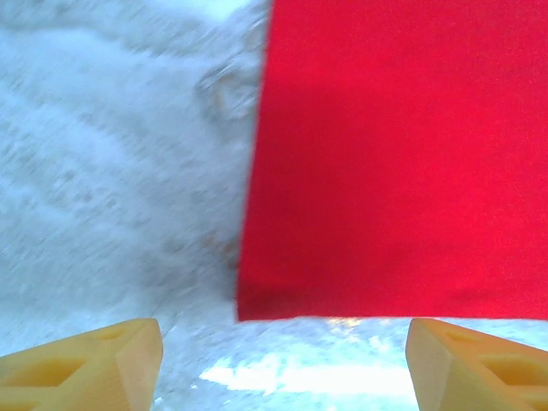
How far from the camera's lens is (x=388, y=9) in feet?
0.464

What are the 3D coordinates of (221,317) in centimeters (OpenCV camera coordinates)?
(-2.0, 4.3, 13.5)

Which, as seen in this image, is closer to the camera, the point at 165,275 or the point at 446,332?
the point at 446,332

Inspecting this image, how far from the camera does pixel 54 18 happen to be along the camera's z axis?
0.127 metres

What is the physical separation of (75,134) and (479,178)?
0.529 ft

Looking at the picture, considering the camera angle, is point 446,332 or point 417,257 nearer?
point 446,332

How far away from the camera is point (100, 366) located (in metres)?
0.067

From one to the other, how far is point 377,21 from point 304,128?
0.054 meters

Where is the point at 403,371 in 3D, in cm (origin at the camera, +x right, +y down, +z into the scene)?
(5.4, 6.9, 14.5)

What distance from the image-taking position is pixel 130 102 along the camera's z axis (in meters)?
0.130

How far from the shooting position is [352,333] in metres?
0.142

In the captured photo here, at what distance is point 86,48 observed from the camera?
5.04 inches

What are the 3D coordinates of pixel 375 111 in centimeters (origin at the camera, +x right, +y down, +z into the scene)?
(4.1, -3.8, 14.2)

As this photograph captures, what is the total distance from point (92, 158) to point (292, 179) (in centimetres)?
7.5

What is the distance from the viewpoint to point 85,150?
129 mm

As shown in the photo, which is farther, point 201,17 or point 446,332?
point 201,17

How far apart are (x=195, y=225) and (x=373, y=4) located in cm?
11.4

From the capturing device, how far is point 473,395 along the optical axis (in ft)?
0.207

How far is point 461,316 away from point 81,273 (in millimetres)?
153

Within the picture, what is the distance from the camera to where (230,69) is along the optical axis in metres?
0.135

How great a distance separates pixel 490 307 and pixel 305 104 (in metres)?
0.116
